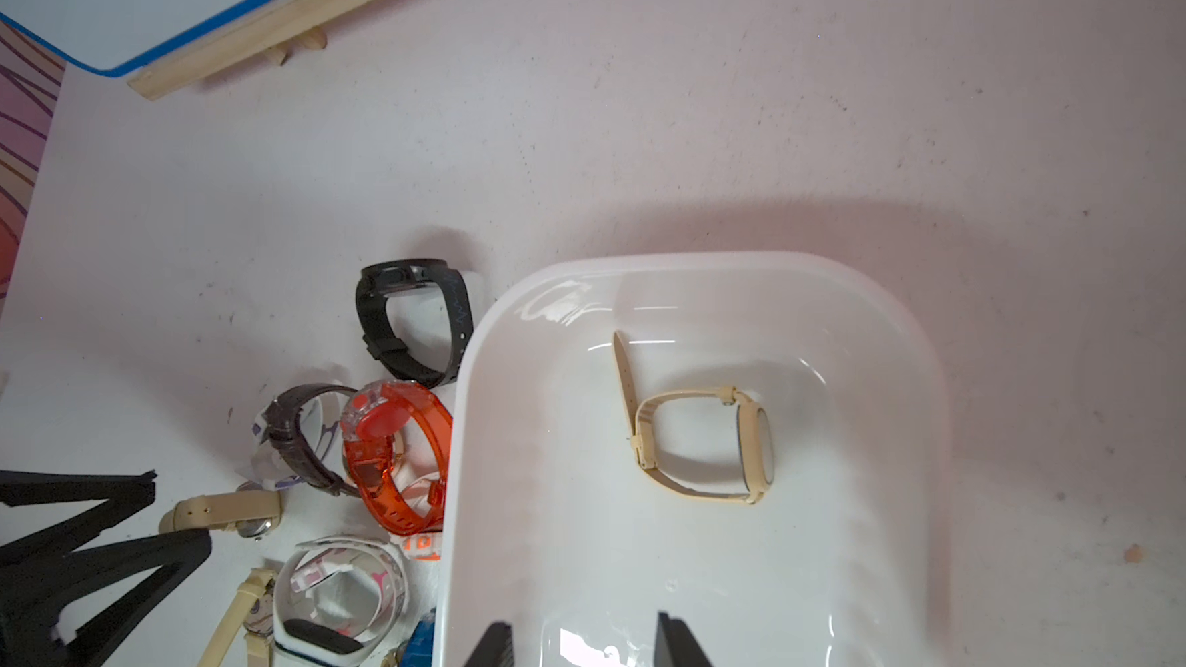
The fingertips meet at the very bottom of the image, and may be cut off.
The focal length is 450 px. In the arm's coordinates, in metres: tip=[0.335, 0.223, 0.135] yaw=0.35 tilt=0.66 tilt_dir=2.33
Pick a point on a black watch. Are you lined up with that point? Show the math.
Black watch: at (386, 278)
Where the gripper would land if it went straight down: (669, 542)
Gap right in the picture ~ -0.136 m
Gap up in the picture ~ 0.120 m
Picture right, in the arm's axes = (cos(yaw), sin(yaw)) = (cos(0.35), sin(0.35)) = (0.939, 0.343)
Picture up, in the arm's axes = (-sin(yaw), cos(yaw)) = (-0.343, 0.939)
Move = gap right * picture right + gap up * picture up = -0.136 * (0.939, 0.343) + 0.120 * (-0.343, 0.939) = (-0.169, 0.066) m
Goal = tip + move = (0.335, 0.223) + (-0.169, 0.066) = (0.166, 0.289) m
Length of the move = sqrt((-0.169)**2 + 0.066**2) = 0.181 m
Lined up (within 0.02 m)? 0.181 >= 0.02, so no
